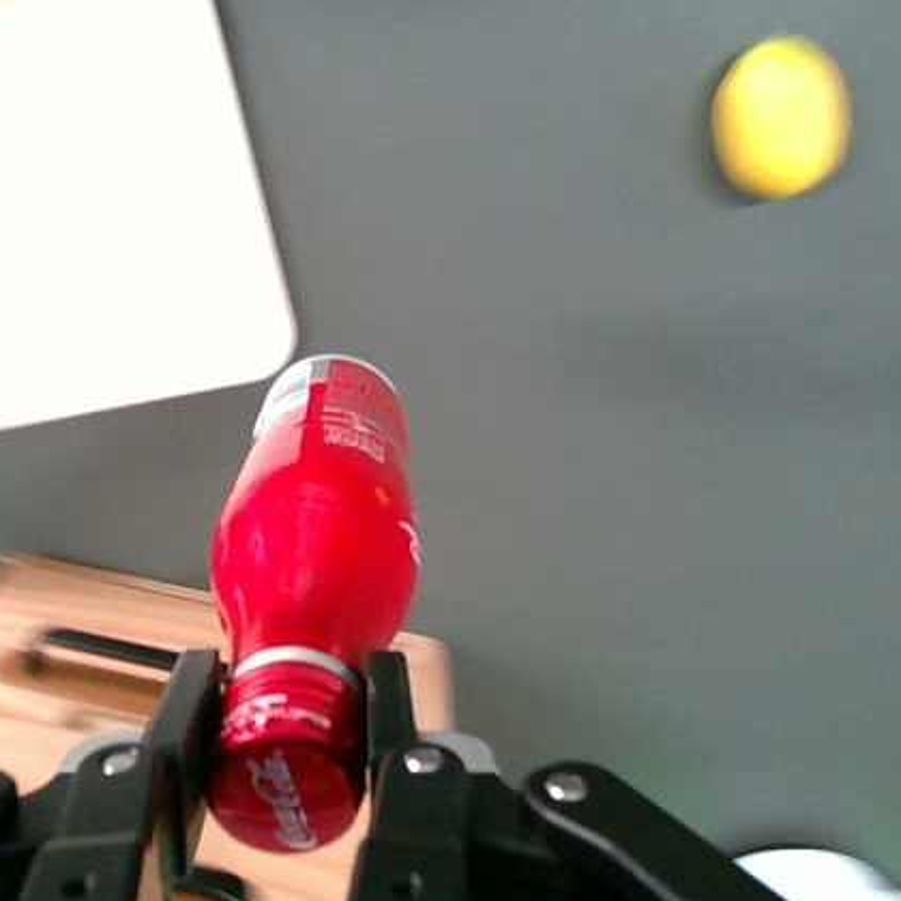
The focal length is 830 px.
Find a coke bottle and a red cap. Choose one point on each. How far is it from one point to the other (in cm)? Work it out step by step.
Coke bottle: pixel (316, 541), depth ~ 17.7 cm
Red cap: pixel (288, 786), depth ~ 13.5 cm
Difference across the image ~ 3.4 cm
Depth difference = 17.7 - 13.5 = 4.2 cm
Total distance = sqrt(difference across the image**2 + depth difference**2) = sqrt(3.4**2 + 4.2**2) = 5.4 cm
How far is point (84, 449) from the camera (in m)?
0.579
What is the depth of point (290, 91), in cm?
49.1
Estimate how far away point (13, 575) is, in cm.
58.9
